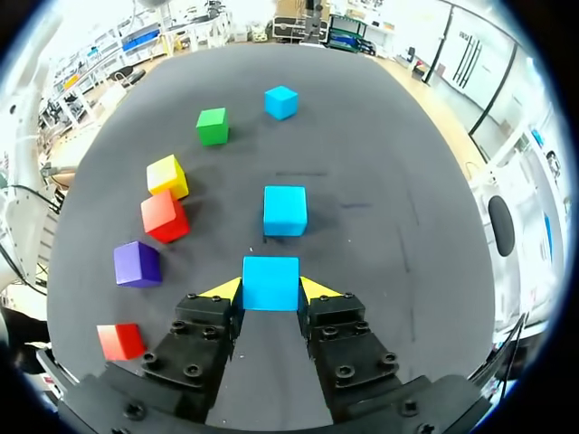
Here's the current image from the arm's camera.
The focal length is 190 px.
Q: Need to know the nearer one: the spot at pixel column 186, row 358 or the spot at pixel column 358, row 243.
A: spot at pixel column 186, row 358
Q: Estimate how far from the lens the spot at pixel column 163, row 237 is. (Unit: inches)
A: 5.4
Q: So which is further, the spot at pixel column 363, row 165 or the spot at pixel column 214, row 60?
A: spot at pixel column 214, row 60
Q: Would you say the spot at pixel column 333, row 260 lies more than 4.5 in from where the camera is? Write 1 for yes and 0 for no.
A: 1
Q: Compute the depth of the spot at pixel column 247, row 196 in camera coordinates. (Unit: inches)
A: 6.7
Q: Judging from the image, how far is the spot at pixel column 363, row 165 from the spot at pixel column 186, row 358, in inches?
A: 8.6
